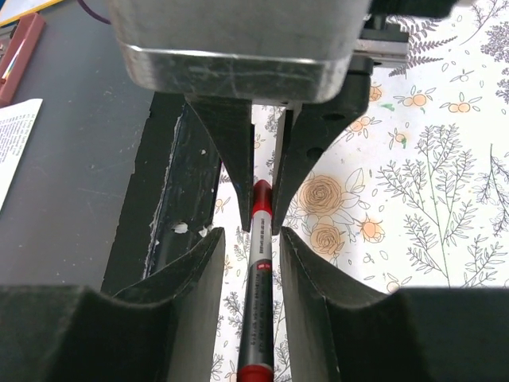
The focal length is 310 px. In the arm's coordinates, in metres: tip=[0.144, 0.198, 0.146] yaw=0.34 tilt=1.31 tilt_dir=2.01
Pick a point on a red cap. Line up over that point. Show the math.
Red cap: at (262, 187)
Where the gripper would land: (251, 234)
Offset right in the picture ~ -0.004 m
Offset up in the picture ~ 0.039 m
Picture right, in the arm's axes = (cos(yaw), sin(yaw)) = (cos(0.34), sin(0.34)) = (0.943, 0.333)
Picture up, in the arm's axes = (-sin(yaw), cos(yaw)) = (-0.333, 0.943)
Move = offset right * picture right + offset up * picture up = -0.004 * (0.943, 0.333) + 0.039 * (-0.333, 0.943) = (-0.017, 0.035) m
New position = tip + move = (0.144, 0.198) + (-0.017, 0.035) = (0.127, 0.233) m
Distance to move = sqrt((-0.017)**2 + 0.035**2) = 0.039 m
Lined up to begin with (within 0.02 m)? 0.039 >= 0.02, so no
